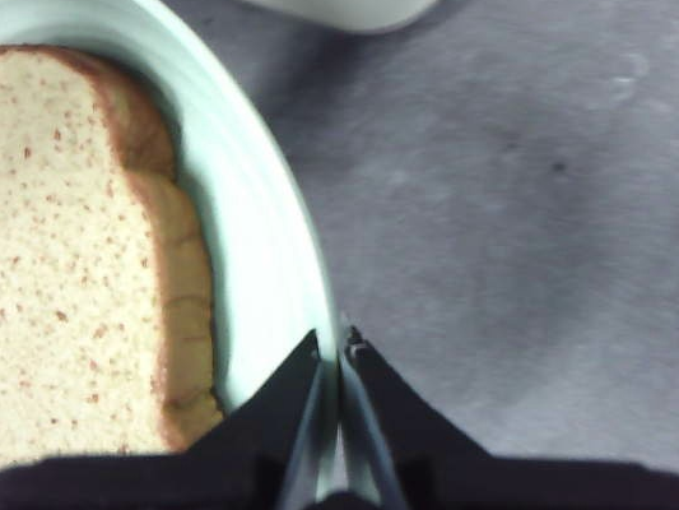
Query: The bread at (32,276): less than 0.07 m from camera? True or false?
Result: false
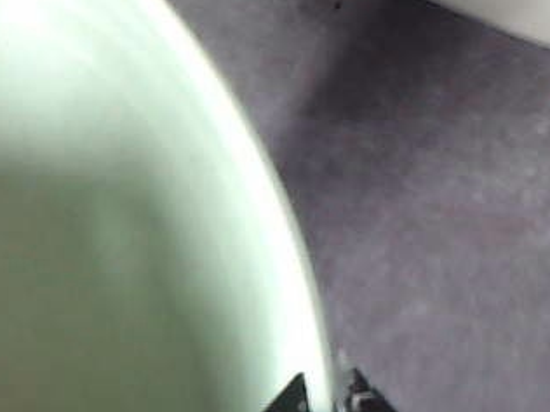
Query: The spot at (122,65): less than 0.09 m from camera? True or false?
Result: false
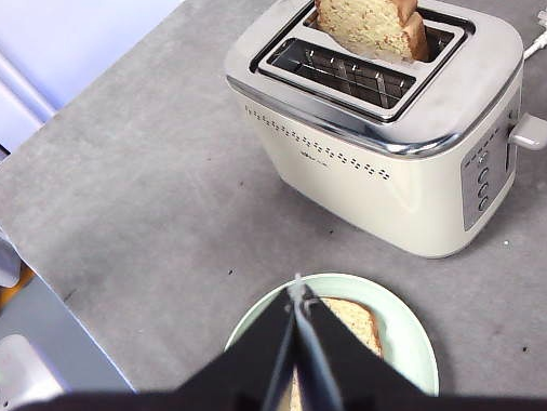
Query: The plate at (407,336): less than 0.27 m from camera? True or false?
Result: false
